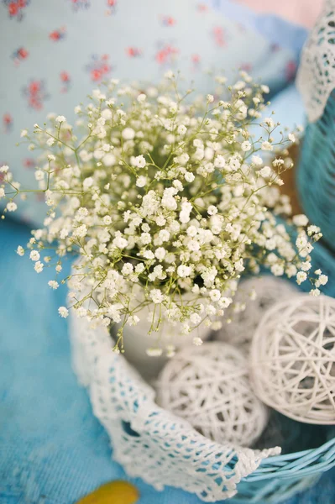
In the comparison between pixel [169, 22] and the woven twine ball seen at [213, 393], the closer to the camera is the woven twine ball seen at [213, 393].
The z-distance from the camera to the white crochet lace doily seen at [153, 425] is 14 inches.
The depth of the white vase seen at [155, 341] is 16 inches.
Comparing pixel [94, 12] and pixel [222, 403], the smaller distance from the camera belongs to pixel [222, 403].
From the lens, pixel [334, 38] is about 14 inches away.
